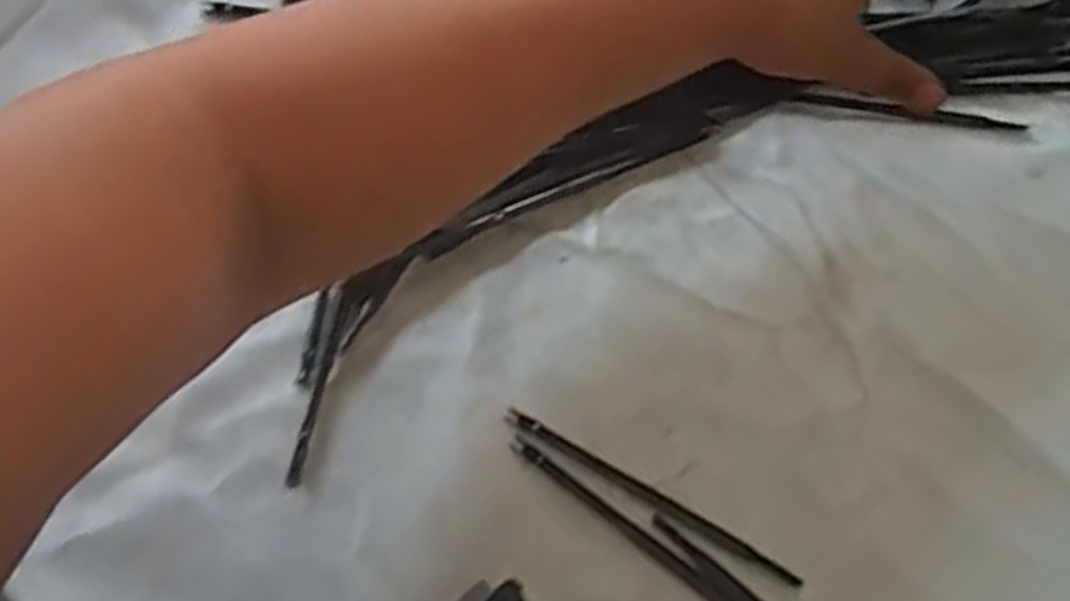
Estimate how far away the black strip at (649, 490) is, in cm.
40.4
